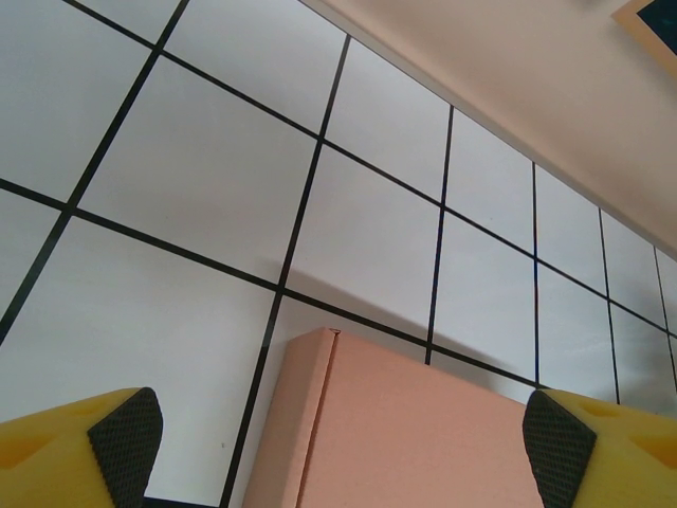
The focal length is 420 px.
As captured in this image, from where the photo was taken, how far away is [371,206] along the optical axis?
10.28 inches

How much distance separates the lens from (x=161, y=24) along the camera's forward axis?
22.3cm

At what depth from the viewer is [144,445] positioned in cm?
8.8

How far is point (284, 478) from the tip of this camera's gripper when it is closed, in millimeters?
82

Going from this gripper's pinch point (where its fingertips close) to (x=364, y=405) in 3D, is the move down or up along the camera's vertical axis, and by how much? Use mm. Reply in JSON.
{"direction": "down", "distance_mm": 28}

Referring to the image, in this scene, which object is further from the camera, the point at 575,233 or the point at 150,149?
the point at 575,233

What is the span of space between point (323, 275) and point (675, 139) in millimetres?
362

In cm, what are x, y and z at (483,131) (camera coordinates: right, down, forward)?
(12.3, -10.4, 34.9)

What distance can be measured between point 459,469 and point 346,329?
8.6 cm

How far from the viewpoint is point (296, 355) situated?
0.627 feet

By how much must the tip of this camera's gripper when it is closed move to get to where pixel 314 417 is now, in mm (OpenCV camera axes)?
(-10, 29, 71)

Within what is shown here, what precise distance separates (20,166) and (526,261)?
32.1cm

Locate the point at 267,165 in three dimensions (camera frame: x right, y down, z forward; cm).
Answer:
(-3.8, -5.0, 23.1)

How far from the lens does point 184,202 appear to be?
0.660ft

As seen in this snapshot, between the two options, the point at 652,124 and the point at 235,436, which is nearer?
the point at 235,436

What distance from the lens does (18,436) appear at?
71mm

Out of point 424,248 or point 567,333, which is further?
point 567,333

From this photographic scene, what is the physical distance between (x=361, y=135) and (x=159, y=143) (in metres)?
0.128

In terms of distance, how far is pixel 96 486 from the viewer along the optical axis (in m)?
0.072

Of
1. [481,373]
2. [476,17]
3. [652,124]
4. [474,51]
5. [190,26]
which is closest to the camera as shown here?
[190,26]

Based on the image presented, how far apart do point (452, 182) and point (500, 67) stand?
4.64 inches

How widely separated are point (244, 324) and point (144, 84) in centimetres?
13.1

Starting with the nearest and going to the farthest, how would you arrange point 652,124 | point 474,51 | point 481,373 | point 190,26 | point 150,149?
point 150,149 → point 190,26 → point 481,373 → point 474,51 → point 652,124

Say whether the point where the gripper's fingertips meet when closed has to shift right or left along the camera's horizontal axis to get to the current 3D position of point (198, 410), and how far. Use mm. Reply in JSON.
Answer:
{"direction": "left", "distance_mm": 60}

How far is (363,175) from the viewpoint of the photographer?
0.265m

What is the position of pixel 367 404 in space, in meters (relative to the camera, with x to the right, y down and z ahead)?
(0.013, 0.062, 0.175)

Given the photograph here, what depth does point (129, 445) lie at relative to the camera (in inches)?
3.25
